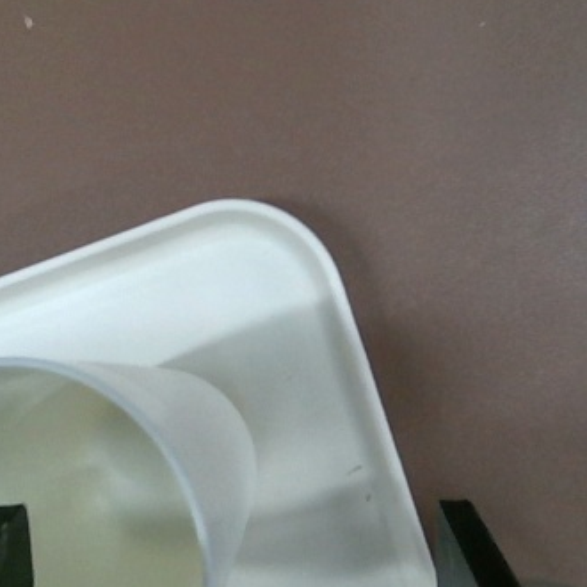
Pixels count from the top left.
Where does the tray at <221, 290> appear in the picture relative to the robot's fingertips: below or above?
Above.
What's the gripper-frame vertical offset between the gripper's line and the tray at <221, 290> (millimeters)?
up: 46
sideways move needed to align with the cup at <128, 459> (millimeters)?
left: 34
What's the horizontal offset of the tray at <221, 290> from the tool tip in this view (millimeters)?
left: 6
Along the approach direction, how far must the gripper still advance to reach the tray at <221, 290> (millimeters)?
48
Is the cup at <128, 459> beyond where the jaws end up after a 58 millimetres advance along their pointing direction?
No.
